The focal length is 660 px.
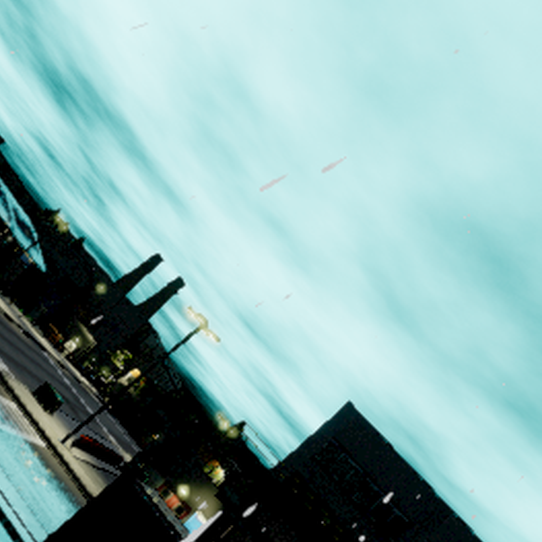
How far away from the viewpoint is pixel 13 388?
32.0m

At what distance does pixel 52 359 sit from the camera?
72.8 m

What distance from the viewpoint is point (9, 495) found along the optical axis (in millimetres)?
17940

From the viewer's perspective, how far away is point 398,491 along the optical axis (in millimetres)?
41545

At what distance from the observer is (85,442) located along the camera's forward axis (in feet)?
121

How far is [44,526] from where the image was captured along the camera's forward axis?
1878cm

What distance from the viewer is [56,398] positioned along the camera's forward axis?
36.4 m

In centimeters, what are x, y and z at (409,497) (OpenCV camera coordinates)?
(825, 1418, 4145)

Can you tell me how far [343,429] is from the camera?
4287 cm

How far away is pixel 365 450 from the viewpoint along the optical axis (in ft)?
139
